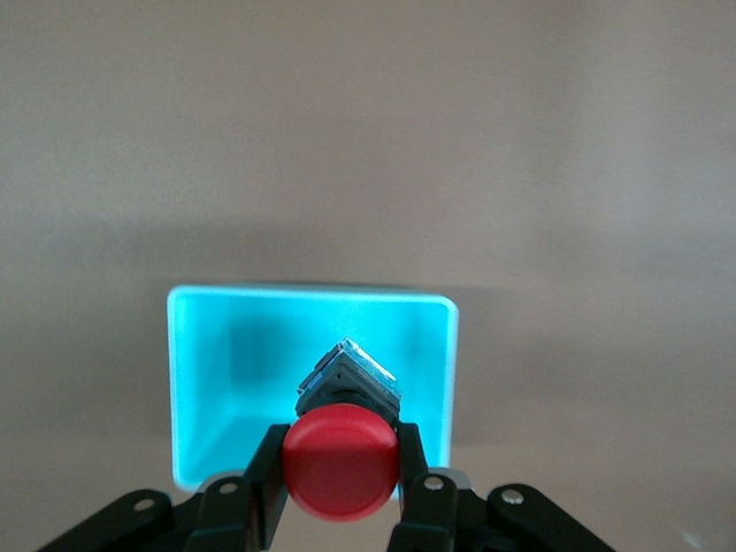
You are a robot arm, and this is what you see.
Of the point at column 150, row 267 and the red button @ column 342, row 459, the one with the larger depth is the point at column 150, row 267.
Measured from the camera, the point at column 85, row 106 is 27.3 centimetres away.
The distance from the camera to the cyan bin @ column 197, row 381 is 25.5 centimetres.
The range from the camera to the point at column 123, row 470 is 30.8 centimetres.
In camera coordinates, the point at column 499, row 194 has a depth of 28.2 centimetres.
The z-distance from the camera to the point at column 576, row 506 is 31.2 centimetres.
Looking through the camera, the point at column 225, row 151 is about 27.7 centimetres away.
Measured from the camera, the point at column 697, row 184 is 28.1 centimetres away.
